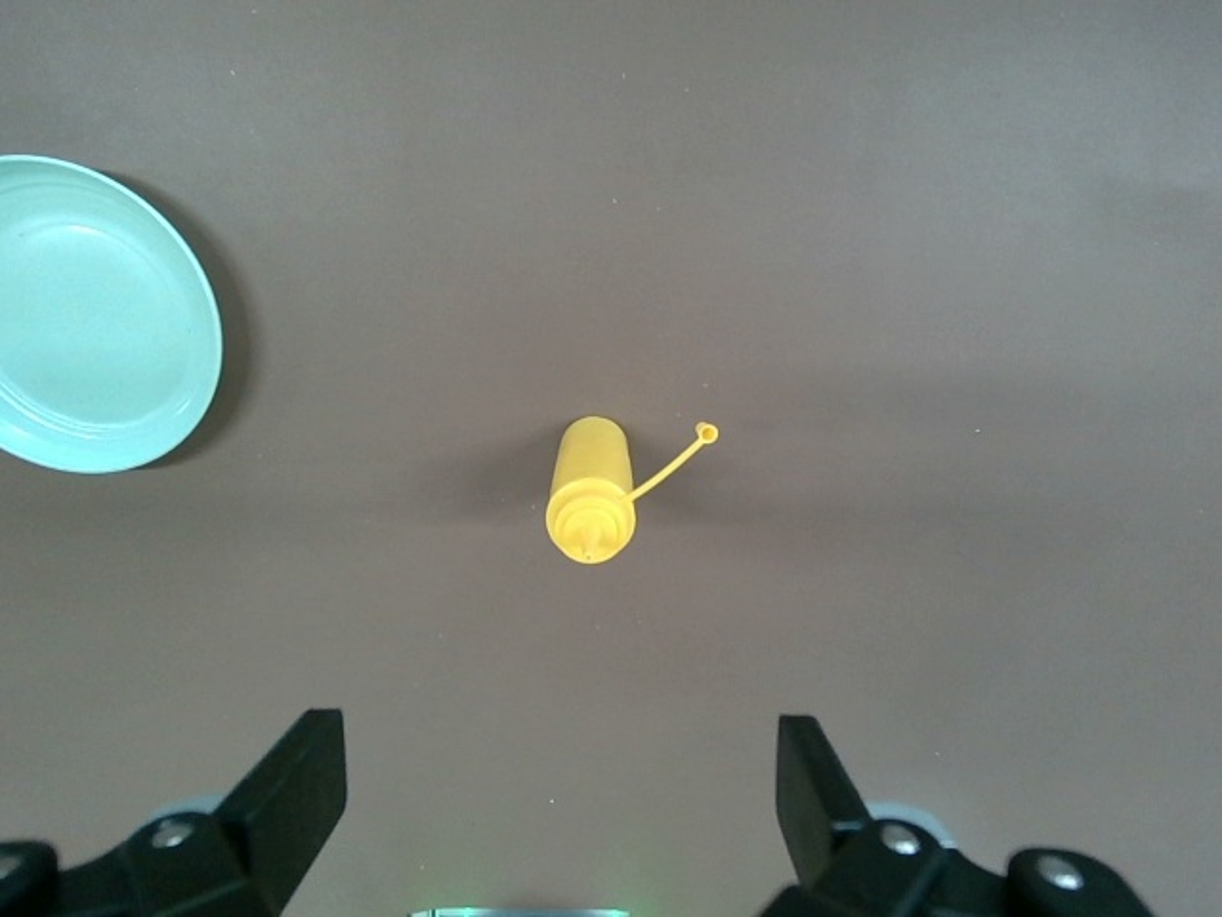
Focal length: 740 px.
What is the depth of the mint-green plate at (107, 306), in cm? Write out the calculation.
Actual span ≈ 18.8 cm
Edge pixels: (110, 180), (110, 470)
Span in pixels = 470 - 180 = 290 px
Depth = focal length · actual span / span in pixels = 740 · 18.8 / 290 = 48.0 cm
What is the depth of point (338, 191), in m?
0.47
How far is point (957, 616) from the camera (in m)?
0.57
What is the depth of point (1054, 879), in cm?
9.3
